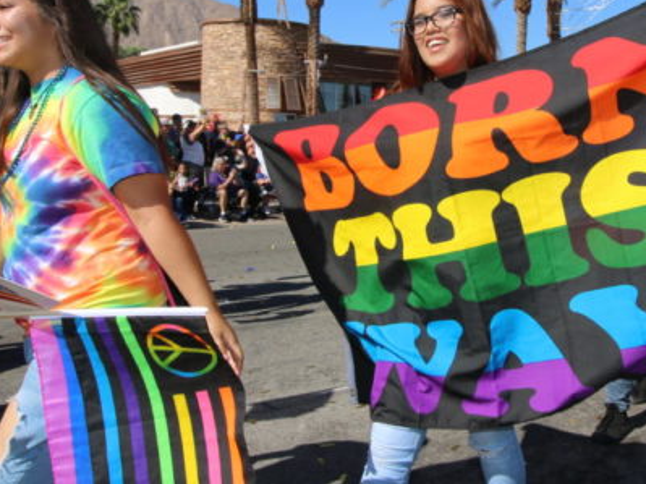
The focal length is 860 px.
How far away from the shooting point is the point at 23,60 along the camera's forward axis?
238 centimetres

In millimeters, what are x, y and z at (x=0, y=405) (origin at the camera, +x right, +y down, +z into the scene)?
(-1762, 898, 5126)

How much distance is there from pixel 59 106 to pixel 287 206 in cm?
92

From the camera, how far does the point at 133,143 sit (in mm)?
2227

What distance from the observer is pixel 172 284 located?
240 centimetres

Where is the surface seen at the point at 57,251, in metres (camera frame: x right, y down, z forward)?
(-0.66, 0.02, 2.29)

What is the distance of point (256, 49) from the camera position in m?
37.7

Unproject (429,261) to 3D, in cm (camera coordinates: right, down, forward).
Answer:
(35, 6, 275)

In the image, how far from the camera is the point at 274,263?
10788 millimetres

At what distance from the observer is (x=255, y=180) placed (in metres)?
17.8

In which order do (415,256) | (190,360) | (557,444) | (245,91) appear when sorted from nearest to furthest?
1. (190,360)
2. (415,256)
3. (557,444)
4. (245,91)

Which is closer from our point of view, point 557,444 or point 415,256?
point 415,256

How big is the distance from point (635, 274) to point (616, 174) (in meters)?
0.34

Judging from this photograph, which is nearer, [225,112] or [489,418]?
[489,418]

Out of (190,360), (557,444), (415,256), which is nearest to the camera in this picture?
(190,360)

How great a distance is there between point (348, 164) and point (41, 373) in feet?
3.80

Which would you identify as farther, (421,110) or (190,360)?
(421,110)

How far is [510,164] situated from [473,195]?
0.54 feet

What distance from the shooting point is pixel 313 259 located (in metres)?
2.93

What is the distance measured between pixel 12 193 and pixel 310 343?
4.17 metres

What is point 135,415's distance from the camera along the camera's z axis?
91.0 inches

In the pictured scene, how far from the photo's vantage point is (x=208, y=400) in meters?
2.32

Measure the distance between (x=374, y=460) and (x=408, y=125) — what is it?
3.54 ft
